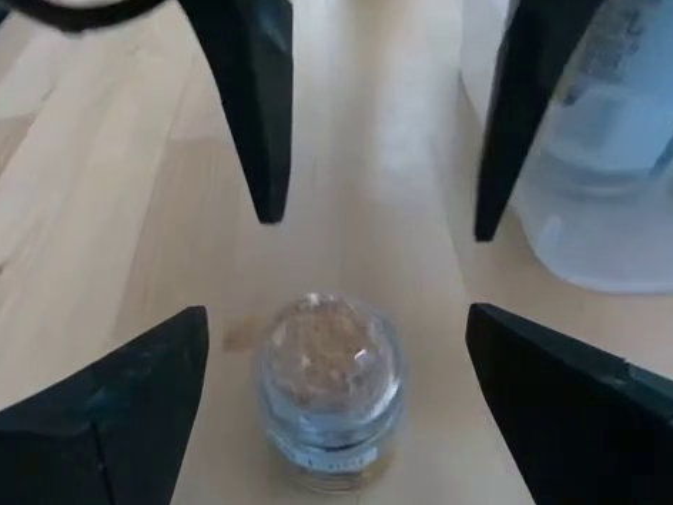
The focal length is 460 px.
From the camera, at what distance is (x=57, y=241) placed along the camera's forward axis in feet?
0.718

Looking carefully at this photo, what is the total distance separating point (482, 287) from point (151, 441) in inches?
5.96

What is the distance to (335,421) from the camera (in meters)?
0.104

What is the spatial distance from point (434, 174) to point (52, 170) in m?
0.215

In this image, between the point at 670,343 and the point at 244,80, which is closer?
the point at 244,80

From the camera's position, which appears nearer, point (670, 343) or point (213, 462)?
point (213, 462)

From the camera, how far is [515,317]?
4.02 inches

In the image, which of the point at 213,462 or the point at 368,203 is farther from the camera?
the point at 368,203

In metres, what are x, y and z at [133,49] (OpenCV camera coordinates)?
(-0.159, -0.159, 0.348)

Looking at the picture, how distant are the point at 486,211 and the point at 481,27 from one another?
218 mm

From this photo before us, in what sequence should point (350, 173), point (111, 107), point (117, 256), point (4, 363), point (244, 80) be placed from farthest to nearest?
1. point (111, 107)
2. point (350, 173)
3. point (117, 256)
4. point (4, 363)
5. point (244, 80)

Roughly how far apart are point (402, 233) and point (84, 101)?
0.240 metres

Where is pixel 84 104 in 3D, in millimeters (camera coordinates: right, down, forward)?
(-171, -101, 299)

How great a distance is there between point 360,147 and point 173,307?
131 millimetres

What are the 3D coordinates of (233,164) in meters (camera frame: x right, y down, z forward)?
(-0.057, -0.048, 0.251)

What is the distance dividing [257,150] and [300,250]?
9.0 cm

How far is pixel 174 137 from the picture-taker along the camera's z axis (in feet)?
0.886

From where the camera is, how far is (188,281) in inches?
7.90

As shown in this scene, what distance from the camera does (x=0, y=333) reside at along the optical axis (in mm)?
185

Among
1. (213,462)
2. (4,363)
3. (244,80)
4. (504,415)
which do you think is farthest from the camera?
(4,363)

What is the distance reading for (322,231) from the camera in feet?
0.712

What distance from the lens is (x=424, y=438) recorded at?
15.7cm

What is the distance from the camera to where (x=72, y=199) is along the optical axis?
23.9 centimetres
